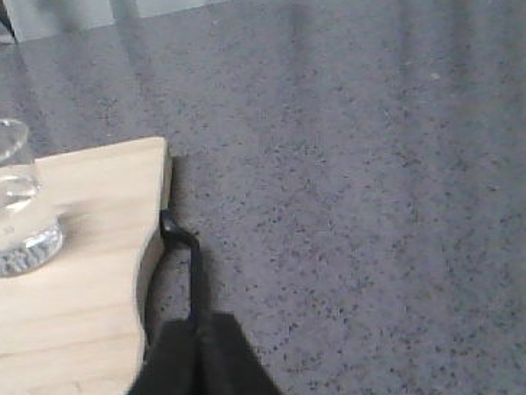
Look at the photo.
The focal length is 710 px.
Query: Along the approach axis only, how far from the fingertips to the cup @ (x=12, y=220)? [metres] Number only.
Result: 0.206
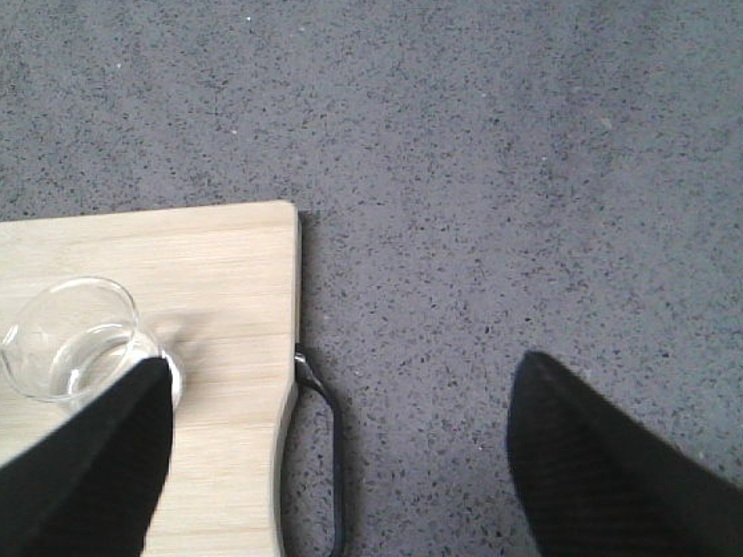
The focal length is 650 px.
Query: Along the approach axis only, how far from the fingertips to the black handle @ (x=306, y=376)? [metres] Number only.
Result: 0.149
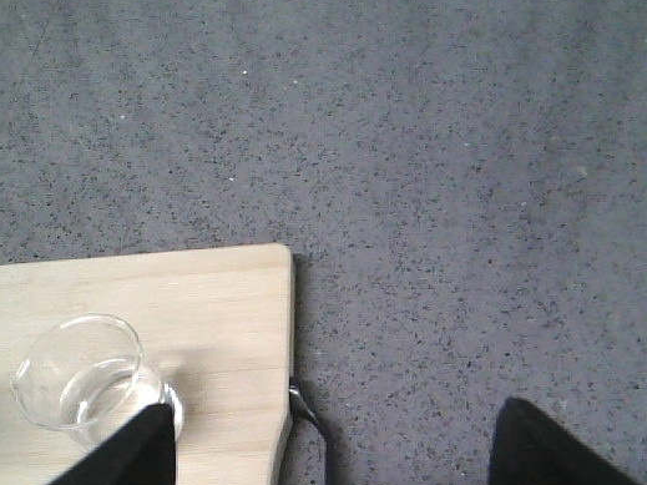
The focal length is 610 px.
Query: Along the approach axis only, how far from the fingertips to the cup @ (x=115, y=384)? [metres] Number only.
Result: 0.139
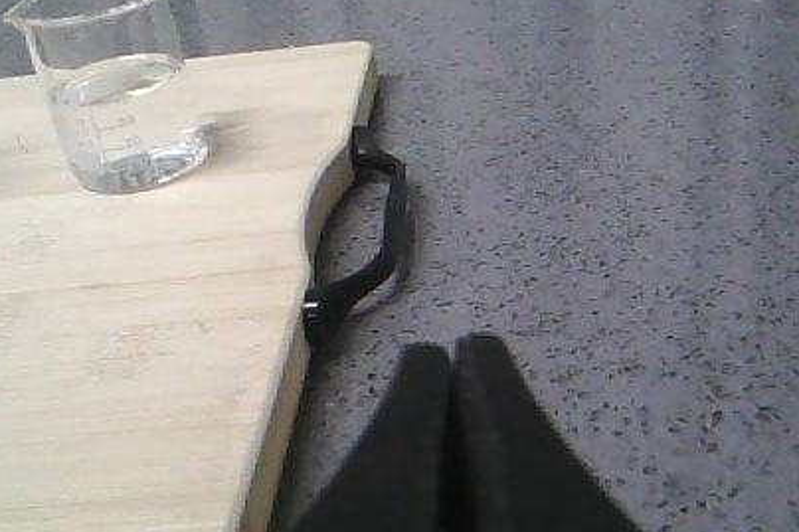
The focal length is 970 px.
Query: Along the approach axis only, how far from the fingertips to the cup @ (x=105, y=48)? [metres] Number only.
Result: 0.196
